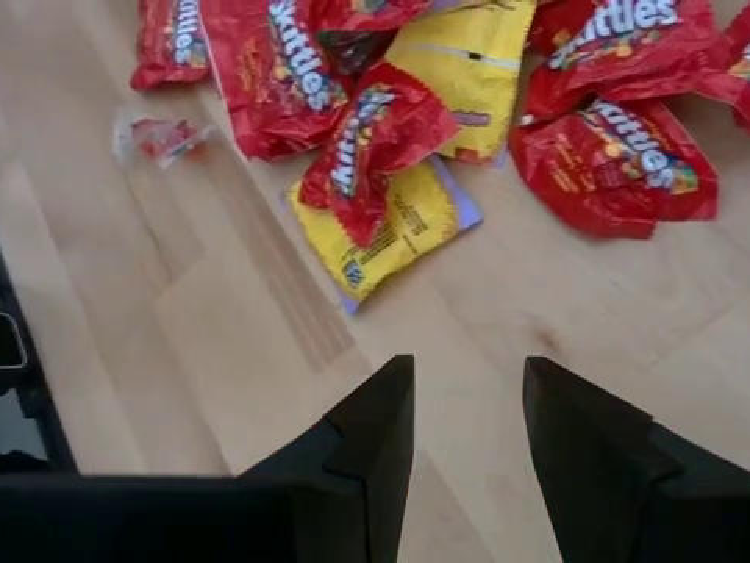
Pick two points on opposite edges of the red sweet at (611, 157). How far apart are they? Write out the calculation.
Actual size ≈ 5.8 cm
Opposite edges: (595, 101), (636, 238)
Apparent size = sqrt((636 - 595)^2 + (238 - 101)^2) = 143 px
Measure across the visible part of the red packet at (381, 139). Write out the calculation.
Actual size ≈ 7.0 cm
Opposite edges: (330, 208), (423, 86)
Apparent size = sqrt((423 - 330)^2 + (208 - 86)^2) = 153 px
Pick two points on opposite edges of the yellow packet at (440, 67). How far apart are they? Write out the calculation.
Actual size ≈ 6.4 cm
Opposite edges: (386, 55), (516, 84)
Apparent size = sqrt((516 - 386)^2 + (84 - 55)^2) = 133 px
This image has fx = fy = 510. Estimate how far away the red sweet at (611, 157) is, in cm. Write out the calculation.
Distance = focal length * actual size / apparent size = 510 * 5.8 / 143 = 20.7 cm
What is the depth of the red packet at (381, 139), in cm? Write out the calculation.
Distance = focal length * actual size / apparent size = 510 * 7.0 / 153 = 23.3 cm
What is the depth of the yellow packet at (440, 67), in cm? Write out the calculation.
Distance = focal length * actual size / apparent size = 510 * 6.4 / 133 = 24.5 cm
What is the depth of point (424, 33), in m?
0.233
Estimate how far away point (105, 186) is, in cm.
32.5
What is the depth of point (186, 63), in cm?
30.7
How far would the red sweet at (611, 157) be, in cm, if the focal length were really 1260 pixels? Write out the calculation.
Distance = focal length * actual size / apparent size = 1260 * 5.8 / 143 = 51.1 cm
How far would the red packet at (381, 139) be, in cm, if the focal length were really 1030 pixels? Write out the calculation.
Distance = focal length * actual size / apparent size = 1030 * 7.0 / 153 = 47.1 cm
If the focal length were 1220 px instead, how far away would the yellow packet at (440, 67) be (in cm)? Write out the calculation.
Distance = focal length * actual size / apparent size = 1220 * 6.4 / 133 = 58.7 cm
